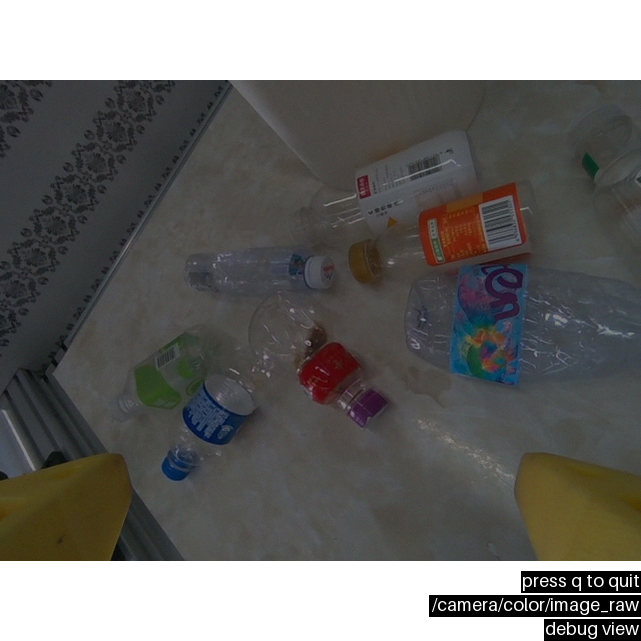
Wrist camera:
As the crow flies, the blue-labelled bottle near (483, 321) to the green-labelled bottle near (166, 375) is 31.3 cm.
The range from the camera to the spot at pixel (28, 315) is 64.4 cm.
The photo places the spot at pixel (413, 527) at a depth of 30.7 cm.
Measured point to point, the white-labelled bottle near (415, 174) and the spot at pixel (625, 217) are 15.6 cm apart.
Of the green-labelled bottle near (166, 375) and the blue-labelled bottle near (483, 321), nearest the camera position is the blue-labelled bottle.
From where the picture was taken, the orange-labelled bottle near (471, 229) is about 30.2 cm away.
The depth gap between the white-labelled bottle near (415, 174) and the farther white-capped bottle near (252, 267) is 8.9 cm.
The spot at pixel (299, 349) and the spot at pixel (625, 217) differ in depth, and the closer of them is the spot at pixel (625, 217).
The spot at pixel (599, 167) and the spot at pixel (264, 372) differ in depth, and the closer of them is the spot at pixel (599, 167).
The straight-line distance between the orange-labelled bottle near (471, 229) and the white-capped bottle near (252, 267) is 22.5 cm.
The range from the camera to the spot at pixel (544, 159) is 35.3 cm.
